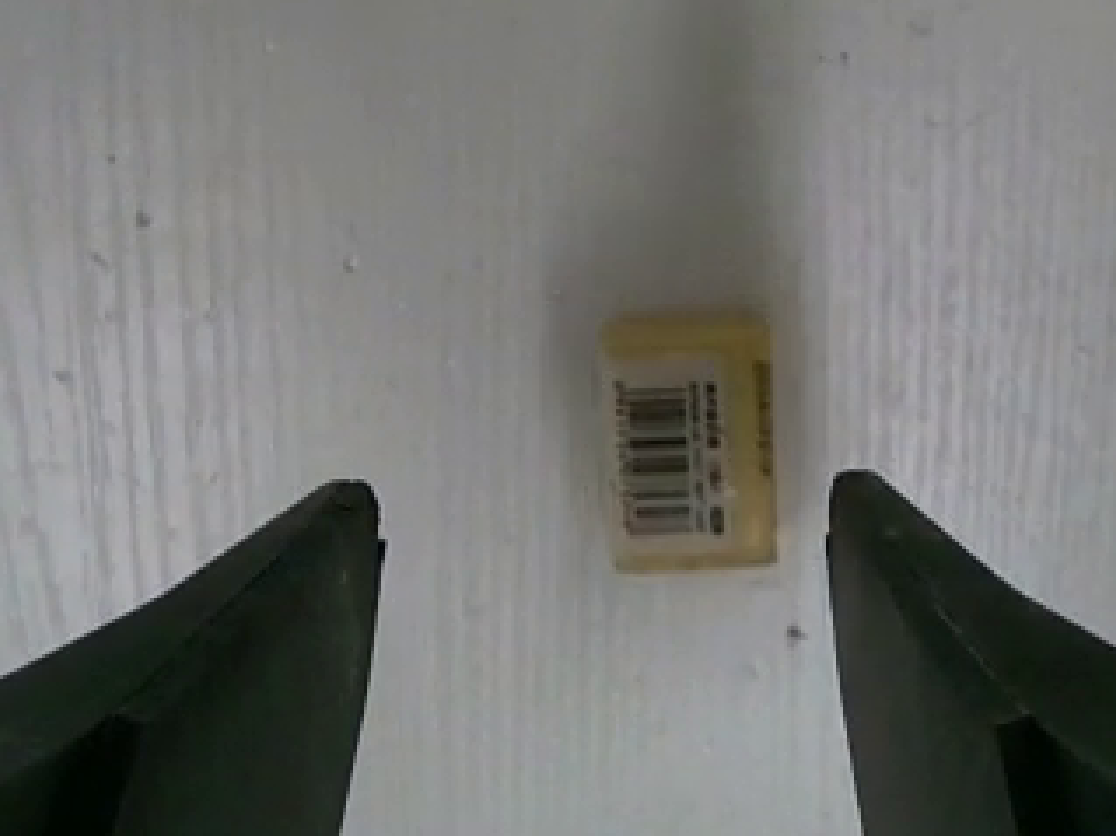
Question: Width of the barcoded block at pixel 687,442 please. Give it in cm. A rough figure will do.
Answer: 2 cm

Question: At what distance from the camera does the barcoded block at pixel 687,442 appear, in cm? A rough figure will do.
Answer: 18 cm

